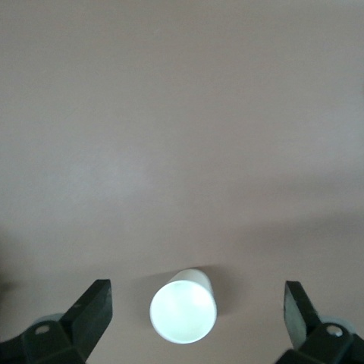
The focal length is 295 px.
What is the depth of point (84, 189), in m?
0.430
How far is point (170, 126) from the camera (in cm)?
43.0
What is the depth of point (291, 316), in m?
0.134
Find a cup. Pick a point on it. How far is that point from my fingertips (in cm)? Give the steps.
Where the fingertips would meet: pixel (197, 296), depth ≈ 16.4 cm
Cup: pixel (183, 311), depth ≈ 35.0 cm
Ahead = object depth - fingertip depth = 35.0 - 16.4 = 18.6 cm
Right of the fingertips ≈ -2.8 cm
Down from the fingertips ≈ 8.9 cm
Distance = √(ahead² + right² + down²) = √(18.6² + (-2.8)² + 8.9²) = 20.8 cm
